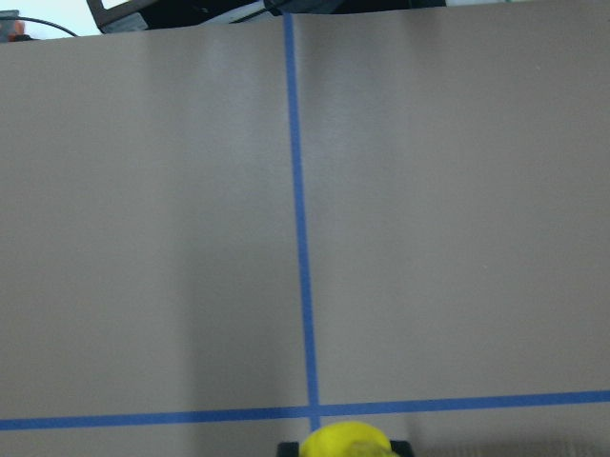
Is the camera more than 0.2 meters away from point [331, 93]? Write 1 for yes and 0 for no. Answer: 1
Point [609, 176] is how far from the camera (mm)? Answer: Approximately 430 millimeters.
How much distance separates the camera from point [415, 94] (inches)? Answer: Roughly 17.9 inches.
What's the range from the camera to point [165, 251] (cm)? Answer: 44.1 centimeters from the camera.
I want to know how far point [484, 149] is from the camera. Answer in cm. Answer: Point [484, 149] sits about 44.1 centimeters away.
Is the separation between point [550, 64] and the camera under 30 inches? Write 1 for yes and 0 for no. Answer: 1
